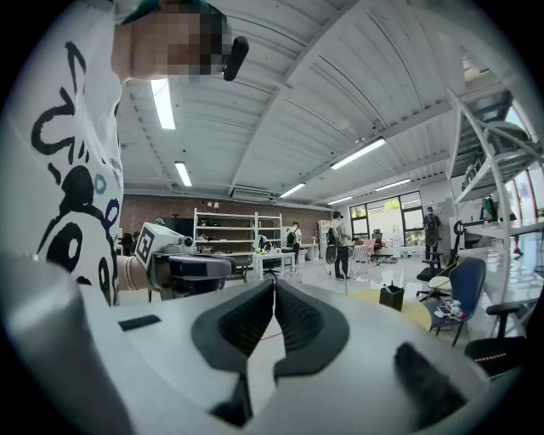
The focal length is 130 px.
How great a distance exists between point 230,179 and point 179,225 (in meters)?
2.264

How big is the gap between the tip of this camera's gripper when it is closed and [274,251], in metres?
2.802

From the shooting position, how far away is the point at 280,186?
4636mm

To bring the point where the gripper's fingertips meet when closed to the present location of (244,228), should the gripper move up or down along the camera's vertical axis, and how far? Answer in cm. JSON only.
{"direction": "down", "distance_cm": 40.2}

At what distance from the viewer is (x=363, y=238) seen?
5221mm

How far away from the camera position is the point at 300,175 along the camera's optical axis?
151.66 inches

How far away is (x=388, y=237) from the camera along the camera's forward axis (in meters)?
4.610

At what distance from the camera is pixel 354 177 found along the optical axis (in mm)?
3830

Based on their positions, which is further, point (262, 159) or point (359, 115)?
point (262, 159)

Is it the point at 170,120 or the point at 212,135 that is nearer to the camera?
the point at 170,120

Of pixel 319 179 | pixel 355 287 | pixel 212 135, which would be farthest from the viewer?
pixel 319 179

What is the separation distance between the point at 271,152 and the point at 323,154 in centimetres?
123.0

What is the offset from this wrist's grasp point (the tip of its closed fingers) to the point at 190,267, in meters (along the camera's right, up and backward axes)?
(-0.112, -0.019, -0.050)

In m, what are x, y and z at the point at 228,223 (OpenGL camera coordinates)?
(-1.703, -0.242, -4.578)

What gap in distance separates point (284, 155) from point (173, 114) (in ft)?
7.534

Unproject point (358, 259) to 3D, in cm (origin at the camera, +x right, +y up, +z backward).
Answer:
(221.0, -113.5, -292.7)

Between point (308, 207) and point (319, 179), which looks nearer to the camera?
point (319, 179)

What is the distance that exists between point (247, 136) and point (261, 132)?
16.93 inches

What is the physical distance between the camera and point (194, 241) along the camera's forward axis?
11.533ft

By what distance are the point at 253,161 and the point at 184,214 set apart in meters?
3.117

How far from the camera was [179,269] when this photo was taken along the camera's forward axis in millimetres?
153

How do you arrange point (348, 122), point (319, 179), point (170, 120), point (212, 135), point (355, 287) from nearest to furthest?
1. point (170, 120)
2. point (348, 122)
3. point (212, 135)
4. point (355, 287)
5. point (319, 179)

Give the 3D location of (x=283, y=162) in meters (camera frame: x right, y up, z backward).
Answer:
(0.237, 1.387, -3.145)

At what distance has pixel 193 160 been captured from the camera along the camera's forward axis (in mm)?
2688

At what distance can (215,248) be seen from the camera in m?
4.089

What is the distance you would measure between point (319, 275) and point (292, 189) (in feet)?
9.122

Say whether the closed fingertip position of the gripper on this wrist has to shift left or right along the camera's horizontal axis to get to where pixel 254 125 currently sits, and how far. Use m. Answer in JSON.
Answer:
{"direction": "left", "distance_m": 0.331}
